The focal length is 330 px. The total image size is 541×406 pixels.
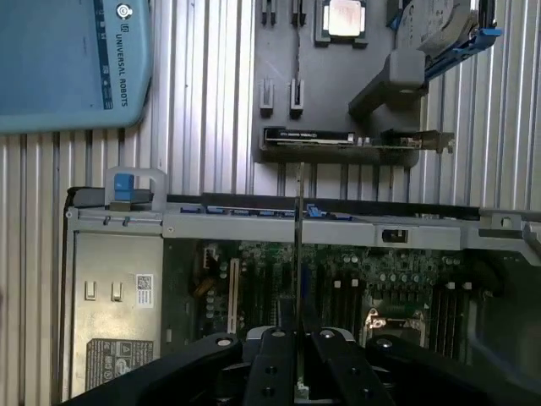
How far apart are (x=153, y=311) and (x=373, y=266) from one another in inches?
10.30

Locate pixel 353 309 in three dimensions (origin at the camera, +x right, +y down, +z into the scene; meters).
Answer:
(0.101, 0.125, 0.401)

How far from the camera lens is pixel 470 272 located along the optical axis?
1.324ft

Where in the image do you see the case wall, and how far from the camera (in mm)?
(254, 222), 245 mm

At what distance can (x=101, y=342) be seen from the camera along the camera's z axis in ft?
0.82

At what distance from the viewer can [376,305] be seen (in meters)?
0.40

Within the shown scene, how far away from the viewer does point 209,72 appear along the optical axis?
0.41 meters

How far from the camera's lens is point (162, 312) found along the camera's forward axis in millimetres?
257

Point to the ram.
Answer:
(297, 245)

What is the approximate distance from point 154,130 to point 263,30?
18.1 centimetres

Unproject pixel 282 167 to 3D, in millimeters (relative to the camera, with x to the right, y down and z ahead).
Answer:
(16, -49, 416)

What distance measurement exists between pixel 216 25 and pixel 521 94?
397 millimetres

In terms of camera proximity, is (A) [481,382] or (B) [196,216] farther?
(B) [196,216]

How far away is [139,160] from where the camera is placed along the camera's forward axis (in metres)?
0.41

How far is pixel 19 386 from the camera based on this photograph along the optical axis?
407 mm

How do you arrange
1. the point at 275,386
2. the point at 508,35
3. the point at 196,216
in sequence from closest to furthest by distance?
the point at 275,386 < the point at 196,216 < the point at 508,35

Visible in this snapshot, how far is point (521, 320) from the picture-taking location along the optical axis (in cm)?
32.6

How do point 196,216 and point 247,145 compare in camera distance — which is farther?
point 247,145

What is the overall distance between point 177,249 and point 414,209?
0.28 m
